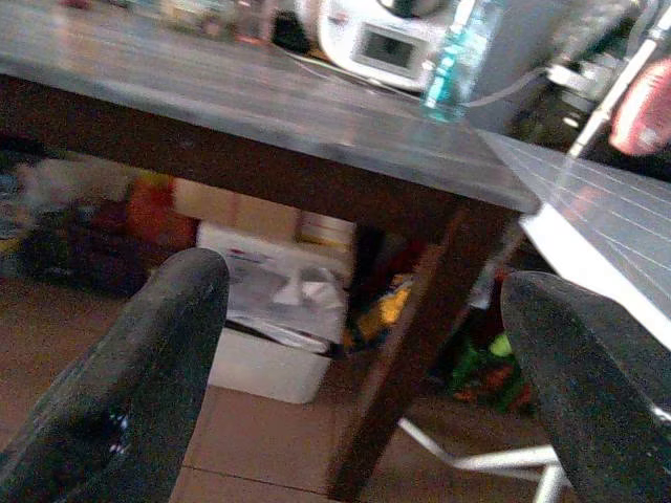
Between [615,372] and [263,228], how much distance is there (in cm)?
98.1

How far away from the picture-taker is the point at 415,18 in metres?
0.774

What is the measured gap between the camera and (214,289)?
0.290 ft

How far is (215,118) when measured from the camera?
1.388ft

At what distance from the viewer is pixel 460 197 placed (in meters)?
0.480

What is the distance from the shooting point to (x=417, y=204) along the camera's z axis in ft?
1.604

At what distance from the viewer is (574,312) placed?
0.256ft

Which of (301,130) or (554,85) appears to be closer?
(301,130)

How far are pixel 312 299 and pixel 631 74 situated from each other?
0.705m

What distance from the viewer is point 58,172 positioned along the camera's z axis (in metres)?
1.036

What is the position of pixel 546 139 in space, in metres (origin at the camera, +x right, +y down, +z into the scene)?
(0.447, -0.241, 0.903)

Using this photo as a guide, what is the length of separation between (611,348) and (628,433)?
0.013 metres

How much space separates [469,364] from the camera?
1013 millimetres

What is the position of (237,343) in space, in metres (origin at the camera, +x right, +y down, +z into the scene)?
(-0.210, 0.190, 0.882)

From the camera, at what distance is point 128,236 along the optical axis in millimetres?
1061

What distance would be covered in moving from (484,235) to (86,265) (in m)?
1.017

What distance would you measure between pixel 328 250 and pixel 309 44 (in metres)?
0.470

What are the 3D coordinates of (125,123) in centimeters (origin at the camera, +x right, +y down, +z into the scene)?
(-22.9, -13.9, 45.4)

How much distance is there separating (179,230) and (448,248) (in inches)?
30.21

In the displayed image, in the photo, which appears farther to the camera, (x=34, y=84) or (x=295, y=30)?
(x=295, y=30)

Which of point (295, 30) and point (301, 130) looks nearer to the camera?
point (301, 130)

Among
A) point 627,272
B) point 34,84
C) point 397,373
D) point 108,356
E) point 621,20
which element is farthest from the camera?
point 621,20

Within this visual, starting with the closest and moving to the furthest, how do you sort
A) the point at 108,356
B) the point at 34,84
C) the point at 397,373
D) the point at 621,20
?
1. the point at 108,356
2. the point at 34,84
3. the point at 397,373
4. the point at 621,20
